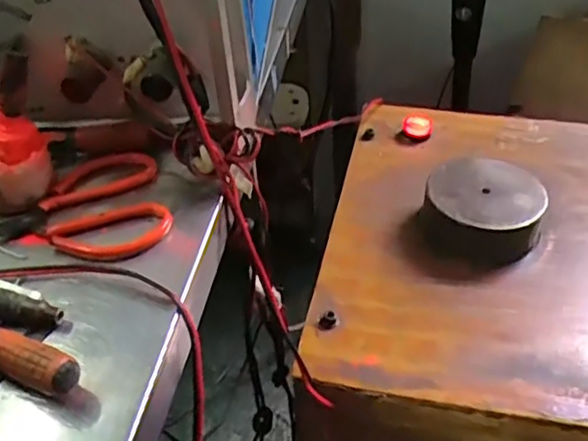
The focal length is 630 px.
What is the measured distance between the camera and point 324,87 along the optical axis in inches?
49.24

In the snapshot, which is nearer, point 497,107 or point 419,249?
point 419,249

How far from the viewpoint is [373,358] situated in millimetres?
434

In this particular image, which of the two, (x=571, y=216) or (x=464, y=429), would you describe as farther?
(x=571, y=216)

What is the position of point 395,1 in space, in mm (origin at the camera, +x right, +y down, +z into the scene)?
(191, -413, 1195)

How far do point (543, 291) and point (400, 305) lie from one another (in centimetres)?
10.7

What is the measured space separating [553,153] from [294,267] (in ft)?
2.921

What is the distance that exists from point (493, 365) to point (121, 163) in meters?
0.282

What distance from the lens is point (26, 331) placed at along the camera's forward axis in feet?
1.037

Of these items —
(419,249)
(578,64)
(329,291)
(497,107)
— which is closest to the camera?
(329,291)

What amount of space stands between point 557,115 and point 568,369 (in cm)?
86.3

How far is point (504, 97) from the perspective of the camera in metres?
1.195

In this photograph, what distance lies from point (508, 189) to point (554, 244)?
6.1 cm

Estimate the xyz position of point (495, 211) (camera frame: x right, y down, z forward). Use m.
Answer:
(0.155, -0.007, 0.488)

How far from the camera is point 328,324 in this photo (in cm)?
45.3

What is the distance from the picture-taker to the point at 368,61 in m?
1.457

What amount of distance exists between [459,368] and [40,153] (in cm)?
30.1

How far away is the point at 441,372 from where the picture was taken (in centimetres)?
42.2

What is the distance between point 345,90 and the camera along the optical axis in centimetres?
130.4

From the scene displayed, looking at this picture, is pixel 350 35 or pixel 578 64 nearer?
pixel 578 64

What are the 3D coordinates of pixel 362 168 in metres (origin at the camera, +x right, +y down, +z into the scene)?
(0.064, -0.048, 0.584)

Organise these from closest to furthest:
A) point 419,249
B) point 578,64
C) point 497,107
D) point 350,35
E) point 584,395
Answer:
point 584,395 < point 419,249 < point 578,64 < point 497,107 < point 350,35

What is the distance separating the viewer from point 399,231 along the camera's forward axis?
52.9 centimetres
